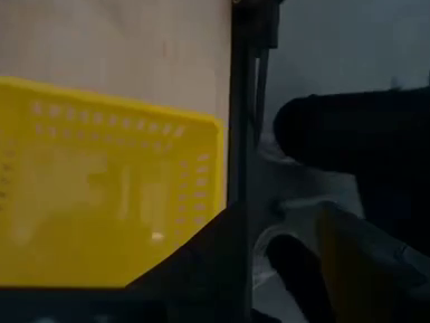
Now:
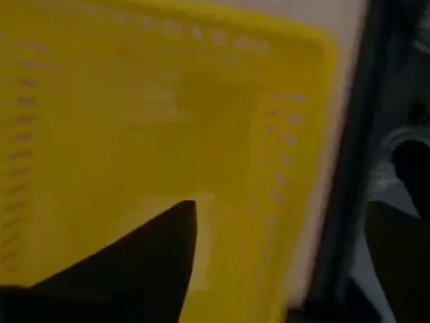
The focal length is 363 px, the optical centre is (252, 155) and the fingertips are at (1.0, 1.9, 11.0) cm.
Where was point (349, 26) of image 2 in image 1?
[221, 122]
